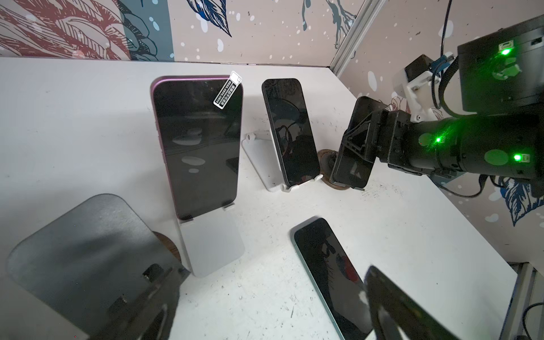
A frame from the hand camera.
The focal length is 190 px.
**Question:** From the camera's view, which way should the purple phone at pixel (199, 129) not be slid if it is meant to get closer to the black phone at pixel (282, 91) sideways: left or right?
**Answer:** left

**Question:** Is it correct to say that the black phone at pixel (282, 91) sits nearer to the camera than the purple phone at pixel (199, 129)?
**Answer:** no

